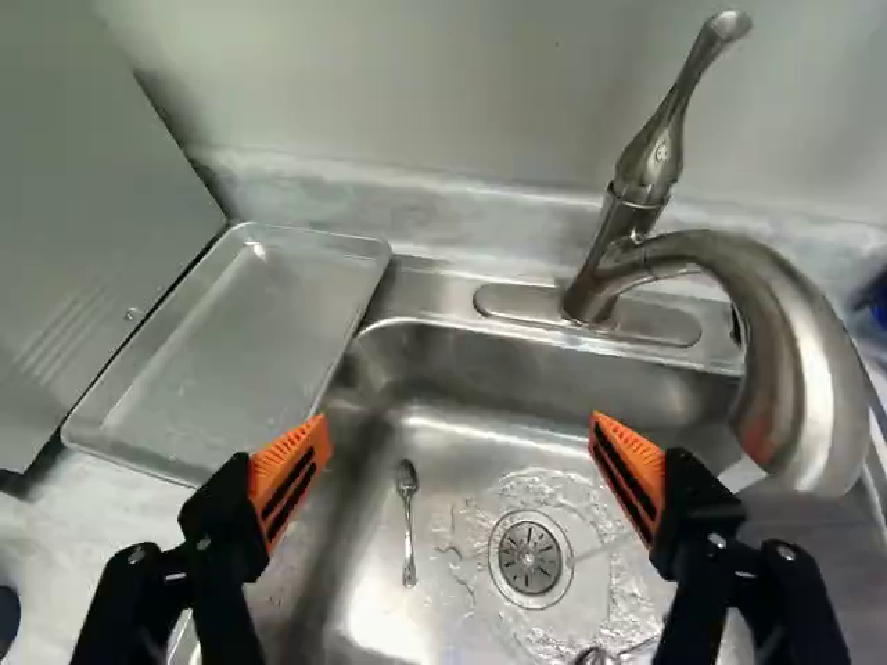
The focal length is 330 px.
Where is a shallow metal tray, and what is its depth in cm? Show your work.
Position in the image: (229, 353)
Opposite edges: (140, 470), (341, 234)
Size in pixels = √((341 - 140)² + (470 - 234)²) = 310 px
Physical size ≈ 32.9 cm
Distance = focal length · physical size / size in pixels = 330 · 32.9 / 310 = 35.0 cm
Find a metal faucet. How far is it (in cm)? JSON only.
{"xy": [803, 367], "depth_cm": 13.7}
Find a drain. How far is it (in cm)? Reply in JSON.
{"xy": [531, 557], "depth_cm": 45.4}
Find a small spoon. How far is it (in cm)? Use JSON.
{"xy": [408, 506], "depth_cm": 48.2}
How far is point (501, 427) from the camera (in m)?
0.515
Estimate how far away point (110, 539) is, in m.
0.277
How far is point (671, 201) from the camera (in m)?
0.367
